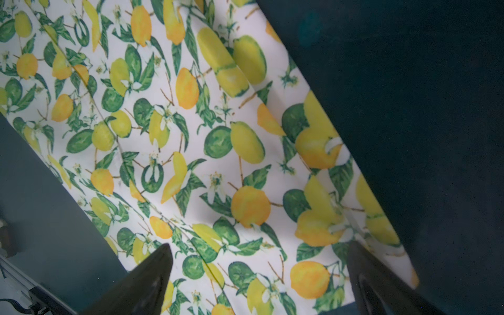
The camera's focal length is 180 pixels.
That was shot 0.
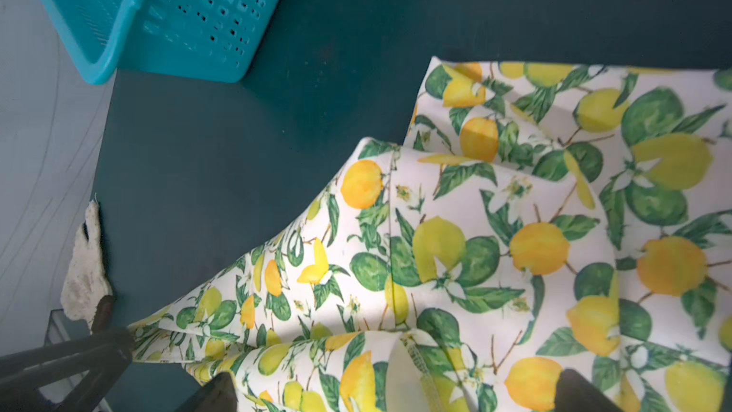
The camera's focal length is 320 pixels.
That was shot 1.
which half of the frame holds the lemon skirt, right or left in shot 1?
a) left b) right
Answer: b
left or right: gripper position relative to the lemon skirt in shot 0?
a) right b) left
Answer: a
